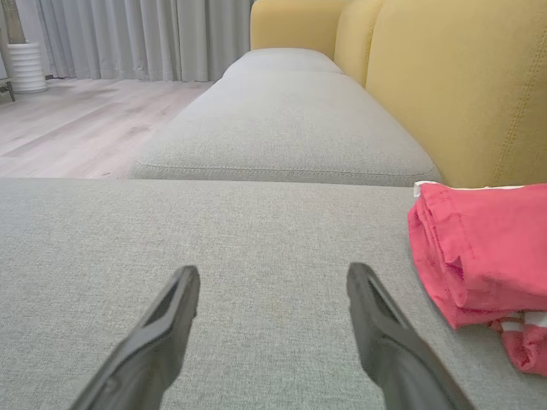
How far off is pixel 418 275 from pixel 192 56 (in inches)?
145.24

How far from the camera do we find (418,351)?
2.94 inches

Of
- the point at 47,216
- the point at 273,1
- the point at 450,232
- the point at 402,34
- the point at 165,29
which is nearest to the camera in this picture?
the point at 450,232

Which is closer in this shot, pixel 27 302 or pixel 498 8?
pixel 27 302

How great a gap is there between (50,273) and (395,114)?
37.99 inches

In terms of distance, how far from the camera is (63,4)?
341.7cm

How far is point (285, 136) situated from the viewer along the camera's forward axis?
2.199ft

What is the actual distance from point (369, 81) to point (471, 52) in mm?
851

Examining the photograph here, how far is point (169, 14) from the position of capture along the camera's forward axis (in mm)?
3424

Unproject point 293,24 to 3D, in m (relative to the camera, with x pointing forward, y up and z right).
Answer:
(2.625, 1.219, 0.136)

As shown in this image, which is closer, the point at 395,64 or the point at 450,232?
the point at 450,232

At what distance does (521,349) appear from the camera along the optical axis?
198 mm

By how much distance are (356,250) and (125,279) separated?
0.581 ft

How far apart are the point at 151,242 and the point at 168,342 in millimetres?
228

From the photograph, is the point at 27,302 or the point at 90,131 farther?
the point at 90,131

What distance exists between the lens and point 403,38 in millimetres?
1063

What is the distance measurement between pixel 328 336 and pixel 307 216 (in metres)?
0.15

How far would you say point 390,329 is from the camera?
0.08 meters

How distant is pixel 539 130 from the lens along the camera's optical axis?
51.8 centimetres

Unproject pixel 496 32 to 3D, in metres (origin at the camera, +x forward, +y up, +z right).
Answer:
(0.565, 0.254, 0.329)

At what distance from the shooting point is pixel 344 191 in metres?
0.43

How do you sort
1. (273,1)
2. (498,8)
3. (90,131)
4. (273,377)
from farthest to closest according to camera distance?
(273,1) > (90,131) > (498,8) > (273,377)

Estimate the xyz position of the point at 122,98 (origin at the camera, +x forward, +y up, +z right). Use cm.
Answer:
(278.3, 78.2, -112.2)
